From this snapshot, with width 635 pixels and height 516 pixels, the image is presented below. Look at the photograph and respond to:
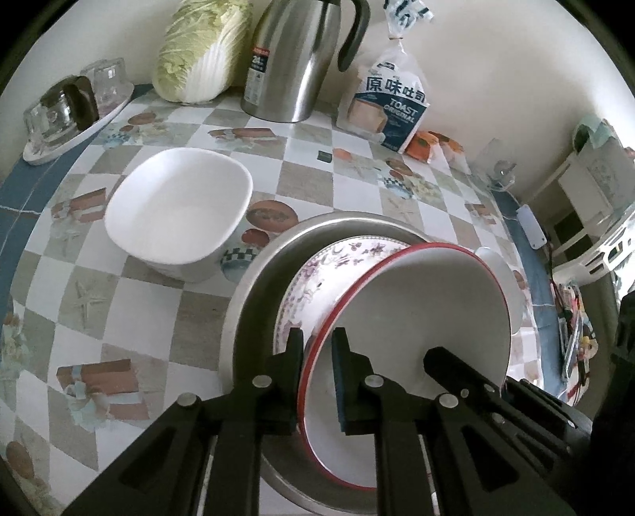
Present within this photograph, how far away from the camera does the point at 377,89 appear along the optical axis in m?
0.283

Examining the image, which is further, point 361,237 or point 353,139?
point 353,139

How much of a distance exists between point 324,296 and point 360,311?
0.053m

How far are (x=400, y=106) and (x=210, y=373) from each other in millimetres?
418

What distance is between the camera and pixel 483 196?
44.2 centimetres

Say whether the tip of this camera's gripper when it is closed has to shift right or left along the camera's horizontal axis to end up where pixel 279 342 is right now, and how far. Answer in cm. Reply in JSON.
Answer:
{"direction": "left", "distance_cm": 2.0}

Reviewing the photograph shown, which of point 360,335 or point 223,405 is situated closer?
point 223,405

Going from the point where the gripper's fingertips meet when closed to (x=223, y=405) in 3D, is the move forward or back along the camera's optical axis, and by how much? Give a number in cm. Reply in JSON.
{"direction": "back", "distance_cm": 6.1}

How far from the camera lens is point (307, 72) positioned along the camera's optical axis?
0.266 m

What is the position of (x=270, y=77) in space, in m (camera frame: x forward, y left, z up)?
(0.263, 0.066, 0.281)

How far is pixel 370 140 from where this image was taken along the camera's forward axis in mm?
371

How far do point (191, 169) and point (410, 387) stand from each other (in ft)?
0.805

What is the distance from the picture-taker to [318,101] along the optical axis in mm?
400

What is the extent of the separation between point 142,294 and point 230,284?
8.2 centimetres

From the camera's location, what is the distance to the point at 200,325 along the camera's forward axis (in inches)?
6.97

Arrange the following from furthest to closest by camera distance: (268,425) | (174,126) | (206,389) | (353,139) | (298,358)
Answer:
(353,139) > (174,126) > (206,389) > (298,358) > (268,425)

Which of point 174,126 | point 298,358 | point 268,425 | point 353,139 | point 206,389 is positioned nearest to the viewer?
point 268,425

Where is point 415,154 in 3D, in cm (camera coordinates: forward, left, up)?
(37.9, -18.0, 21.6)

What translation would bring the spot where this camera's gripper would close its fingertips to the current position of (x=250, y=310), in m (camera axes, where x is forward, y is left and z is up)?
(0.002, 0.037, 0.014)

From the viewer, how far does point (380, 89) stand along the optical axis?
0.924 feet

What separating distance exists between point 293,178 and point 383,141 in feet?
0.684

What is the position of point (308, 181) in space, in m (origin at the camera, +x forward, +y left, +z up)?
(0.279, 0.009, 0.110)

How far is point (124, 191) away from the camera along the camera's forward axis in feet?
0.464

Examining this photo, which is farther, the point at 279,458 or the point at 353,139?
the point at 353,139

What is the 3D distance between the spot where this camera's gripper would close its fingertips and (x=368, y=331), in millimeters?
30

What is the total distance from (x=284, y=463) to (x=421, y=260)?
12.5 cm

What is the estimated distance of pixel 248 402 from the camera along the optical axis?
68 millimetres
